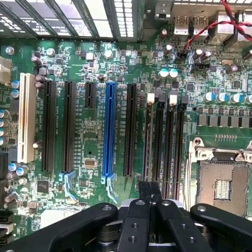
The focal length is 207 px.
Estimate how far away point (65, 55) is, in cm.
20.8
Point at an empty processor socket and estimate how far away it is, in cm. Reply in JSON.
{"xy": [224, 181], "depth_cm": 20.6}
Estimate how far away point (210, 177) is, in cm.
20.6
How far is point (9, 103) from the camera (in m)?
0.21
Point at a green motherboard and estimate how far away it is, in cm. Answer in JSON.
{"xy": [95, 136], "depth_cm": 21.0}
